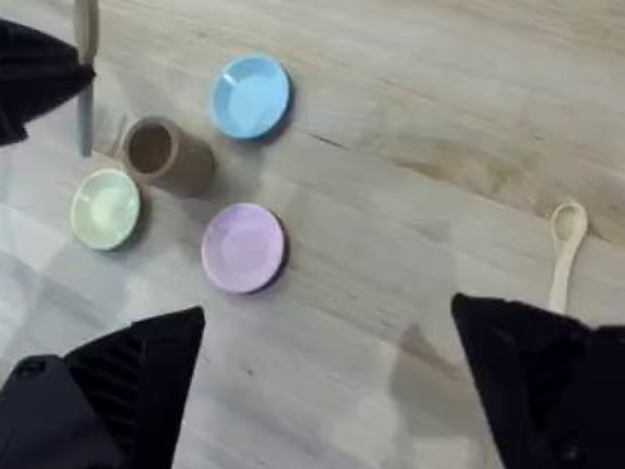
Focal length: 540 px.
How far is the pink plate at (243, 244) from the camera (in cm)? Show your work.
Real size ≈ 8.0 cm
Edge pixels: (244, 203), (244, 294)
Size in pixels = 294 − 203 = 91 px
Depth = focal length × real size ÷ size in pixels = 540 × 8.0 ÷ 91 = 47.5 cm
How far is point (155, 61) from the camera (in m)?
0.544
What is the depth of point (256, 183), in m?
0.490
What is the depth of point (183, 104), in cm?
52.6
